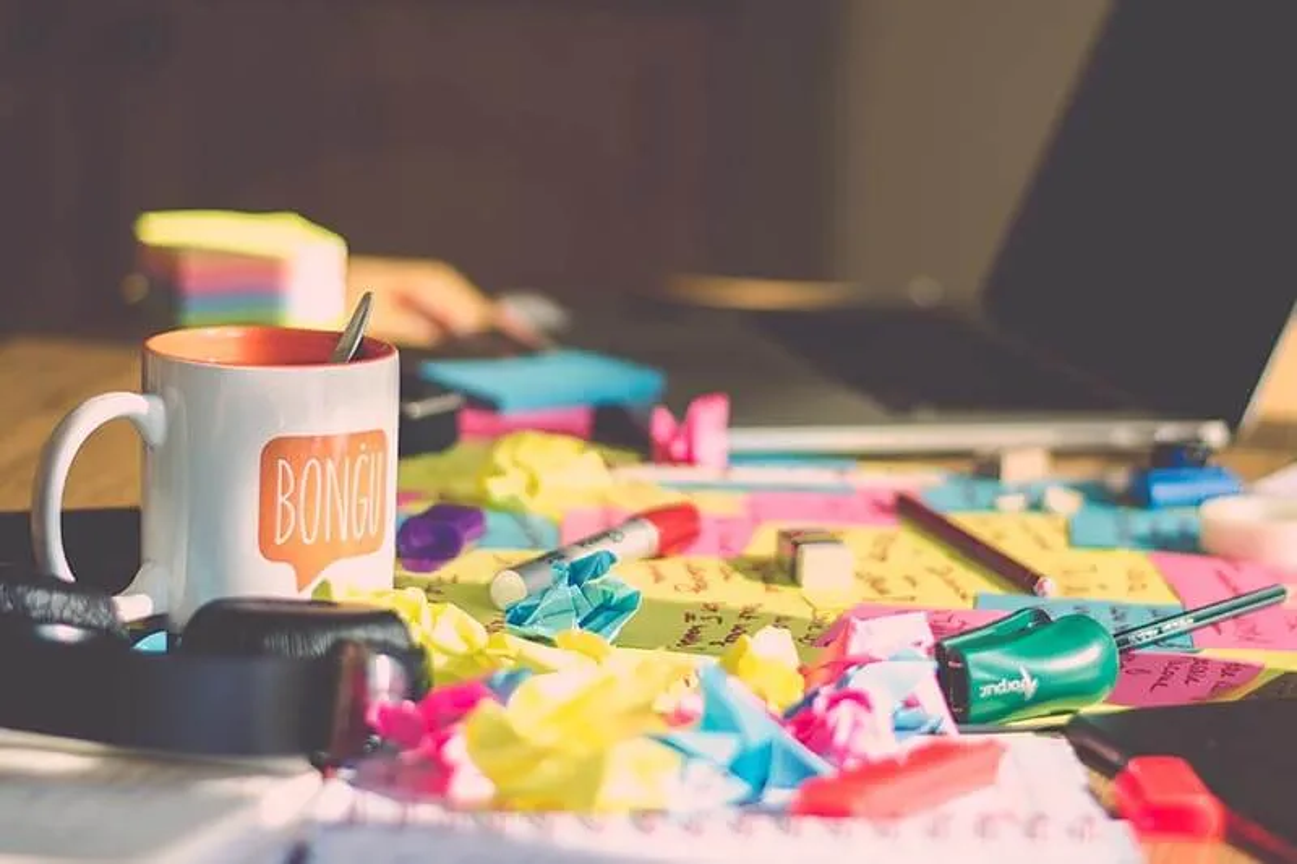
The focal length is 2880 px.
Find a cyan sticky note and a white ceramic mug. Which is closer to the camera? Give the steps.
Cyan sticky note: at (548, 381), depth ≈ 128.6 cm
White ceramic mug: at (245, 469), depth ≈ 87.5 cm
Compare the depths: 87.5 < 128.6
Closer to the camera: white ceramic mug
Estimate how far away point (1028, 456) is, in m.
1.184
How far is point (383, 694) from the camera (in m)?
0.815
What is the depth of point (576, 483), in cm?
112.8
